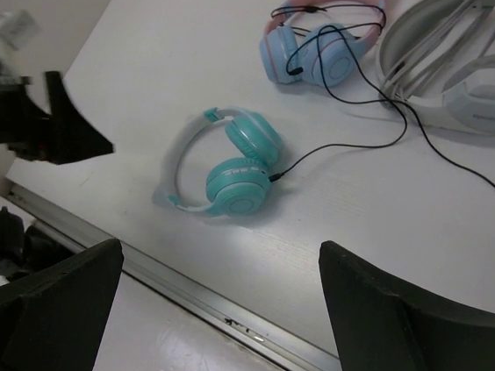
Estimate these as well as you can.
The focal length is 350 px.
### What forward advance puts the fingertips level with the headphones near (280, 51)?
0.394 metres

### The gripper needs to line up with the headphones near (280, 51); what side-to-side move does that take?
Right: 0.071 metres

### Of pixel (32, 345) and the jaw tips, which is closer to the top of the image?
The jaw tips

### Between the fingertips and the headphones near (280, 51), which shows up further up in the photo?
The headphones near (280, 51)

